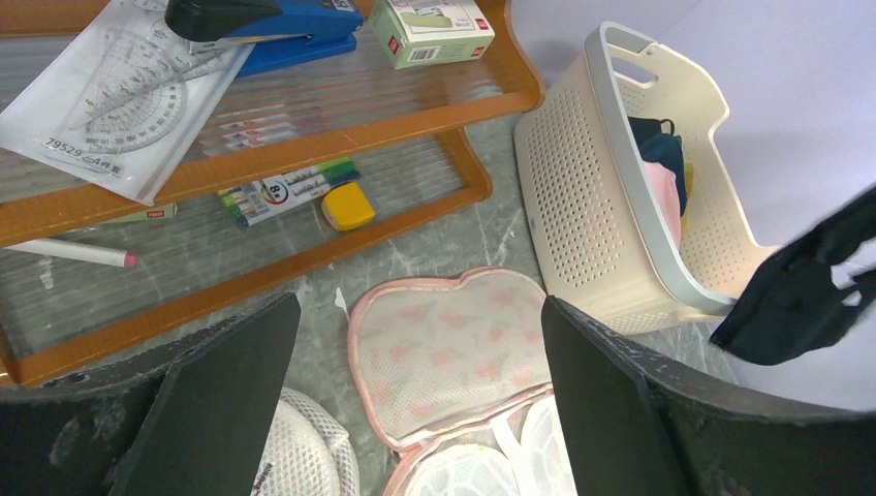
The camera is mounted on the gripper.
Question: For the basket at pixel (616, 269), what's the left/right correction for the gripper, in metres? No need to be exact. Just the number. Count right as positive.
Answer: +0.20

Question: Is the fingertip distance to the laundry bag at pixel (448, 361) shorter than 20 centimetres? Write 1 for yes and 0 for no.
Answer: 0

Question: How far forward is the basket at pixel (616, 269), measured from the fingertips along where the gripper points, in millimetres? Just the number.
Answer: 210

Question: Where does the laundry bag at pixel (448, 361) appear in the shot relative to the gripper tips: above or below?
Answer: below

